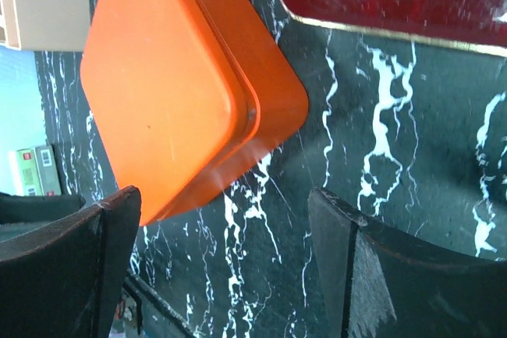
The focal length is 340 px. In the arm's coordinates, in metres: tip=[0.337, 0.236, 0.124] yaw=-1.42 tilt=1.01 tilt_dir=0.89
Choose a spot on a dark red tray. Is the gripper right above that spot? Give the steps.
Dark red tray: pixel (487, 8)
Going straight down, the gripper lands at: (347, 158)
Offset right in the picture ≈ 0.068 m
Offset up in the picture ≈ 0.083 m
Picture right, in the arm's axes = (cos(yaw), sin(yaw)) = (cos(-1.42), sin(-1.42)) = (0.150, -0.989)
Picture up, in the arm's axes = (-sin(yaw), cos(yaw)) = (0.989, 0.150)
Move = offset right · picture right + offset up · picture up = 0.068 · (0.150, -0.989) + 0.083 · (0.989, 0.150) = (0.092, -0.055) m
New position = tip + move = (0.337, 0.236) + (0.092, -0.055) = (0.429, 0.181) m
Distance to move = √(0.092² + (-0.055)²) = 0.107 m
Lined up (within 0.02 m)? 0.107 ≥ 0.02, so no
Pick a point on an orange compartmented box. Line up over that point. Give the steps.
Orange compartmented box: pixel (195, 90)
Going straight down, the gripper lands at: (347, 158)
Offset right in the picture ≈ -0.066 m
Offset up in the picture ≈ 0.044 m
Picture right, in the arm's axes = (cos(yaw), sin(yaw)) = (cos(-1.42), sin(-1.42)) = (0.150, -0.989)
Picture up, in the arm's axes = (-sin(yaw), cos(yaw)) = (0.989, 0.150)
Move = offset right · picture right + offset up · picture up = -0.066 · (0.150, -0.989) + 0.044 · (0.989, 0.150) = (0.034, 0.072) m
New position = tip + move = (0.337, 0.236) + (0.034, 0.072) = (0.371, 0.308) m
Distance to move = √(0.034² + 0.072²) = 0.080 m
Lined up already (within 0.02 m)? 0.080 ≥ 0.02, so no
